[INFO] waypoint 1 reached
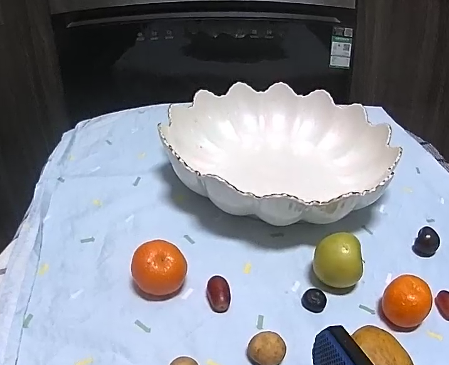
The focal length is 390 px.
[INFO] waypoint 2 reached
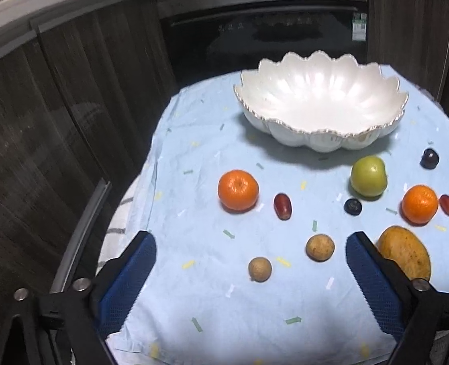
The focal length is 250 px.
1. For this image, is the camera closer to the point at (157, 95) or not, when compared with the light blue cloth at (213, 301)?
No
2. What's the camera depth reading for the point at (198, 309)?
21.5 cm
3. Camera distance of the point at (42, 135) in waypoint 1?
72.2 cm
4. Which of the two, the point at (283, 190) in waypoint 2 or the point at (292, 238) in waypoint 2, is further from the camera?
The point at (283, 190) in waypoint 2
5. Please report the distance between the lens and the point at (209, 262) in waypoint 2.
24.9 cm
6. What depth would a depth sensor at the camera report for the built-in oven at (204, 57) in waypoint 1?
71.1 cm
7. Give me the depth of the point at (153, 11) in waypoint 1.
65.3 cm
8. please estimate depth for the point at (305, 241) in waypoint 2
24.4 cm
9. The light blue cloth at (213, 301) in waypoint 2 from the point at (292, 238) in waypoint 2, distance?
10.5 cm
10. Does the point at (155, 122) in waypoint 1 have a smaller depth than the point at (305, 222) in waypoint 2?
No
